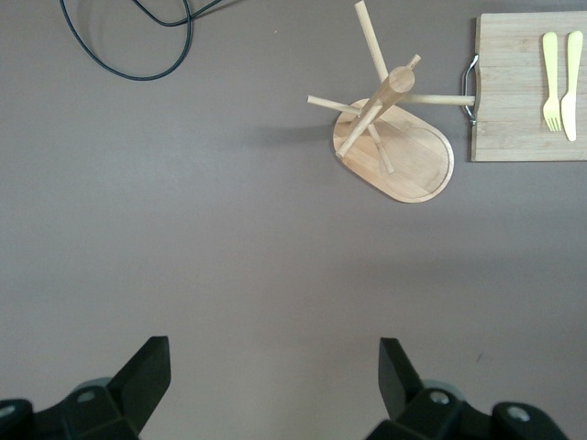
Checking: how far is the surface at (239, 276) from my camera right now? 25.4 in
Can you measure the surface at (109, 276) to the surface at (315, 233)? 15.2 in
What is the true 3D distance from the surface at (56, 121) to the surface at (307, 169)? 17.8 in
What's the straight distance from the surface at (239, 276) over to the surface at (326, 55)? 16.3 in
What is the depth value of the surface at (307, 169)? 24.6 in
